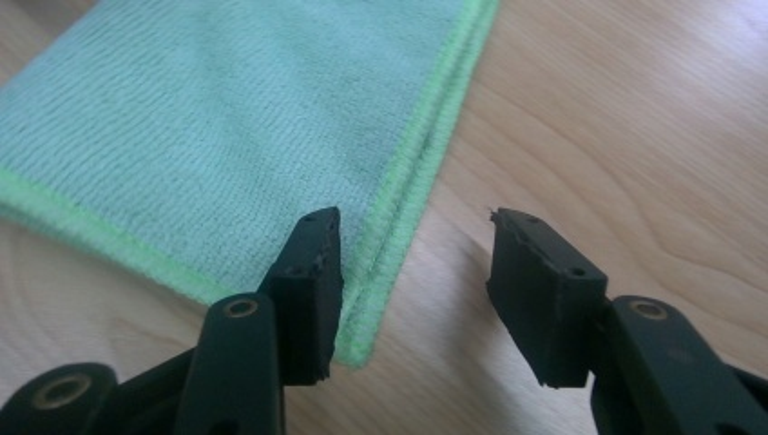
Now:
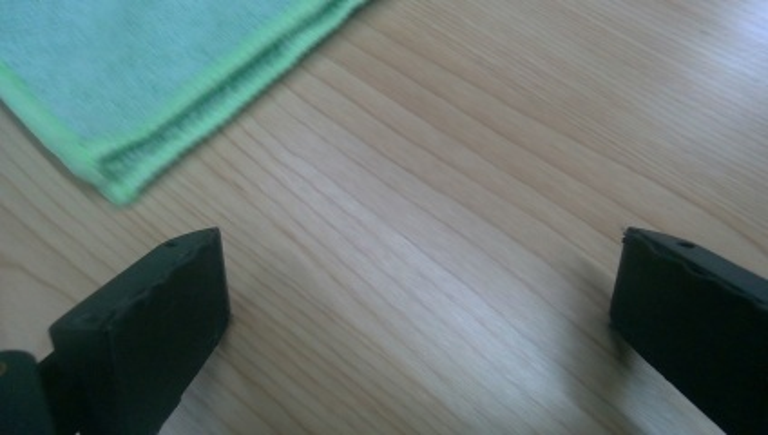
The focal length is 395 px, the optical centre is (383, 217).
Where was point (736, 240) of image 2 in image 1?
[598, 171]
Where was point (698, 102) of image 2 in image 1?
[592, 58]
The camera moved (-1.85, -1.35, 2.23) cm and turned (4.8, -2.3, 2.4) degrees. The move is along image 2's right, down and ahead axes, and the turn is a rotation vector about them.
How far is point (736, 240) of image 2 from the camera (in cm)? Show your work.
Match in image 1: (598, 171)
Lens distortion: small
With the camera's turn undone = (598, 171) rotated by (-4.8, 2.3, -2.4) degrees = (616, 194)
Parallax in x = 616 - 736 = -120 px
Pixels from centre = 616 - 383 = 233 px
Depth = (focal length × move right - pixels from centre × move ahead) / parallax = (395 × (-1.85) - 233 × 2.23) / (-120) = (-730.75 - 519.59) / (-120) = -1250.34 / (-120) = 10.4 cm
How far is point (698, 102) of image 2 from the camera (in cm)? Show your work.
Match in image 1: (592, 58)
Lens distortion: small
With the camera's turn undone = (592, 58) rotated by (-4.8, 2.3, -2.4) degrees = (600, 84)
Parallax in x = 600 - 698 = -98 px
Pixels from centre = 600 - 383 = 217 px
Depth = (focal length × move right - pixels from centre × move ahead) / parallax = (395 × (-1.85) - 217 × 2.23) / (-98) = (-730.75 - 483.91) / (-98) = -1214.66 / (-98) = 12.4 cm
